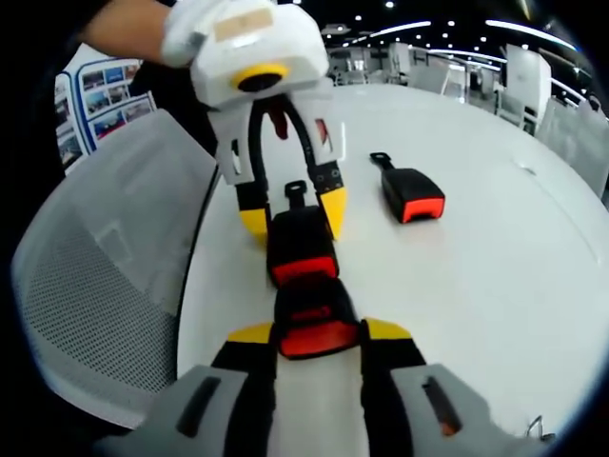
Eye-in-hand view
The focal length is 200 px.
Input: Judge whether pixel column 363, row 114 lies more than 7.6 inches away from the camera. Return a boolean.
Output: True
Input: Depth estimate for pixel column 294, row 67, please.
Output: 2.8 inches
Input: What's the z-distance of pixel column 364, row 162 from the camera?
Output: 10.6 inches
Input: What depth does the camera see pixel column 460, row 159 at?
Output: 9.9 inches
Input: Please give distance of pixel column 249, row 143 from pixel column 460, row 159.
Output: 12.5 inches
Input: Compute the depth of pixel column 380, row 322 in camera coordinates.
Output: 4.0 inches
Input: Could you estimate how far pixel column 263, row 198 is from the camera?
Output: 5.9 inches
